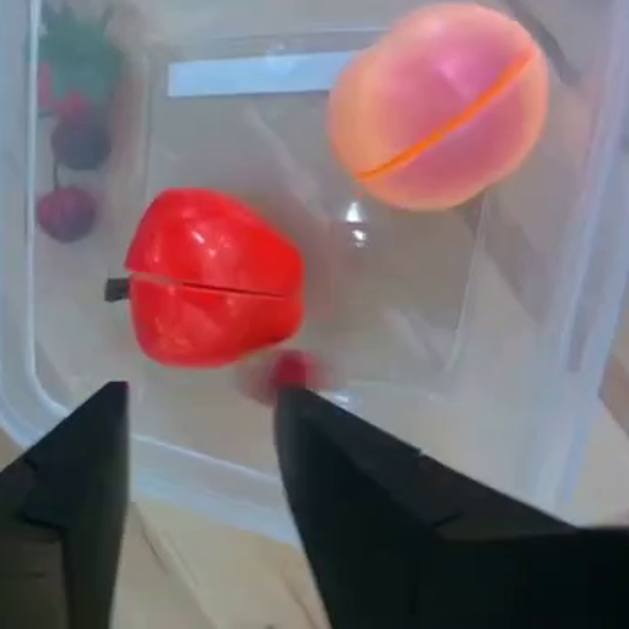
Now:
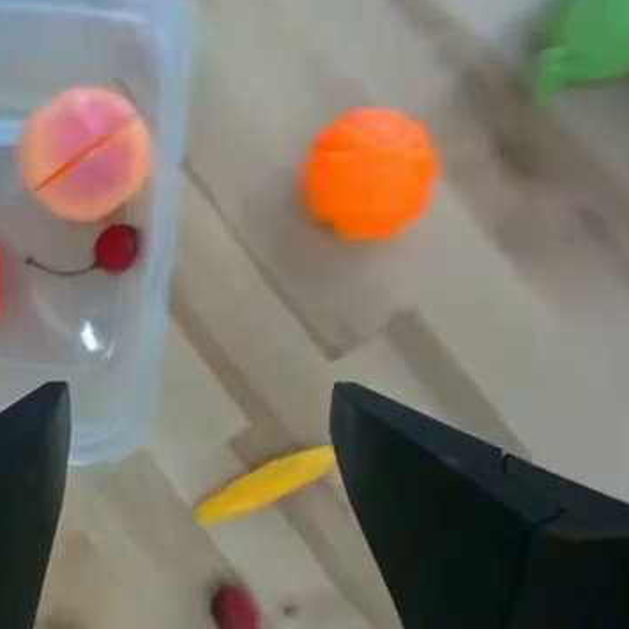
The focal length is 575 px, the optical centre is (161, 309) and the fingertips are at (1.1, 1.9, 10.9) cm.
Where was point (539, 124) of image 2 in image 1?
out of view
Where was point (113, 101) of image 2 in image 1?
[493, 28]
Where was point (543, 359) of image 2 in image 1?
out of view
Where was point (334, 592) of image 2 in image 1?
out of view
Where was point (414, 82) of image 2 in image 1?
out of view
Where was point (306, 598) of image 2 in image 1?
out of view
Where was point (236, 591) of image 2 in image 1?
out of view
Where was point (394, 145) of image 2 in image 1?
out of view
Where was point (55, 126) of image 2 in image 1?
[394, 84]
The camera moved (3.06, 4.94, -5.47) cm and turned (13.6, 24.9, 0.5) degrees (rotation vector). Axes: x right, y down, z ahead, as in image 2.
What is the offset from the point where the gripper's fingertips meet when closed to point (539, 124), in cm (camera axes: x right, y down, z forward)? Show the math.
In image 1: out of view, so can't triangulate
Depth ≈ 25.2 cm
Right of the camera ≈ 16.8 cm
Down from the camera ≈ -8.2 cm
Offset = (right, down, depth) - fingertips = (16.8, -8.2, 25.2) - (1.1, 1.9, 10.9) = (15.7, -10.1, 14.3) cm
Would the fingertips close on that exact spot? no
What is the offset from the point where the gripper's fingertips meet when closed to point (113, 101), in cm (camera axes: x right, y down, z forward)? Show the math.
In image 1: (493, 28)
Lens distortion: small
Without the rotation = (493, 28) rotated by (-13.6, -24.9, -0.5) degrees = (198, 206)
Disparity in y = 206 - 101 = 105 px
Pixels from centre = 206 - 309 = -103 px
Depth = (focal length · move down - pixels from centre · move ahead) / disparity = (575 · 4.94 - (-103) · (-5.47)) / 105 = (2840.5 - 563.41) / 105 = 2277.09 / 105 = 21.7 cm
Right of the camera = (x - centre x) · depth / focal length = (113 - 161) · 21.7 / 575 = -1.8 cm
Down from the camera = (y - centre y) · depth / focal length = (101 - 309) · 21.7 / 575 = -7.8 cm
Offset = (right, down, depth) - fingertips = (-1.8, -7.8, 21.7) - (1.1, 1.9, 10.9) = (-2.9, -9.7, 10.8) cm
Would the fingertips close on that exact spot? no
